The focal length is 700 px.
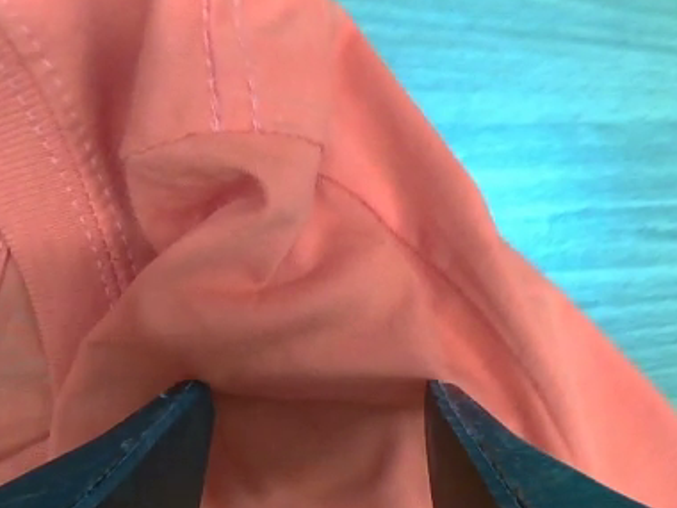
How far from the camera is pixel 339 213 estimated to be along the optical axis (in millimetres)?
149

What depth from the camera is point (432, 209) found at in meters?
0.154

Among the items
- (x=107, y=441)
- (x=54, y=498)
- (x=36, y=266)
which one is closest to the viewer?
(x=54, y=498)

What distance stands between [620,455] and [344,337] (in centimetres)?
8.4

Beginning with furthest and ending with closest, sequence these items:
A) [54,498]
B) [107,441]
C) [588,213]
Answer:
[588,213], [107,441], [54,498]

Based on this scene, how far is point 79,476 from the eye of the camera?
0.090 meters

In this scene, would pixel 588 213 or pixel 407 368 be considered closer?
pixel 407 368

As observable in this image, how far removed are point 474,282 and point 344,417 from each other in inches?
1.63

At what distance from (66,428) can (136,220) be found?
0.144 ft

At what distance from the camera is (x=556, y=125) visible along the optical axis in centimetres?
17.8

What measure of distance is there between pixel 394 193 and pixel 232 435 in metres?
0.063

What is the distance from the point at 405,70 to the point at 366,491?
0.316 ft

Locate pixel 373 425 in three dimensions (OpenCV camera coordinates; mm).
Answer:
(8, 37, 150)

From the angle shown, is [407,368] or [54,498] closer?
[54,498]

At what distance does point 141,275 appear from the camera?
13.2 centimetres

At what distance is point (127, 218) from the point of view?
140mm

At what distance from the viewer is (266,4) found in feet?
0.475

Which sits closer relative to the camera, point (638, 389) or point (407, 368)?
point (407, 368)

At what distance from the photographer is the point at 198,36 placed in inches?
5.43

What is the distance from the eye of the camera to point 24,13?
0.131m

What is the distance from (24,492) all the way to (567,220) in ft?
0.471

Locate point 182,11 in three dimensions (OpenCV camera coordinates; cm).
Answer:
(-3.0, -4.6, 13.7)

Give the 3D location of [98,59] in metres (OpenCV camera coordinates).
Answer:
(-0.046, -0.037, 0.138)
